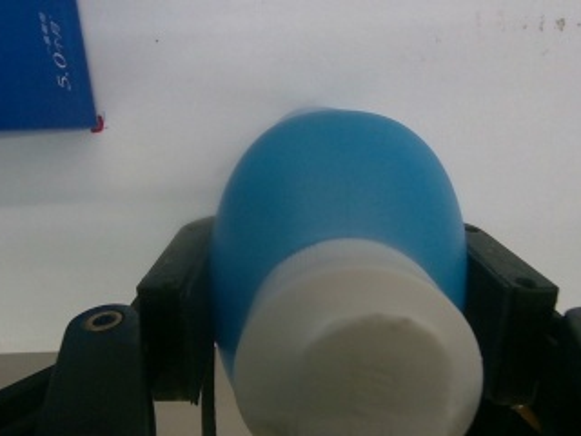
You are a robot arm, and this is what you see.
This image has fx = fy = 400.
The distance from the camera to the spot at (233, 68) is 23.5 centimetres.
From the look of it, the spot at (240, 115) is 24.2 centimetres from the camera.
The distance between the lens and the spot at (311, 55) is 23.4 centimetres.
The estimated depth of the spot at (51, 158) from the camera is 24.5 centimetres.
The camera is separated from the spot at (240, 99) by 24.0 centimetres.
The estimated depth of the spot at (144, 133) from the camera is 24.3 centimetres.
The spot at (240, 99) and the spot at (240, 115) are 1.0 centimetres apart.
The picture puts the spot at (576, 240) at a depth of 26.6 centimetres.
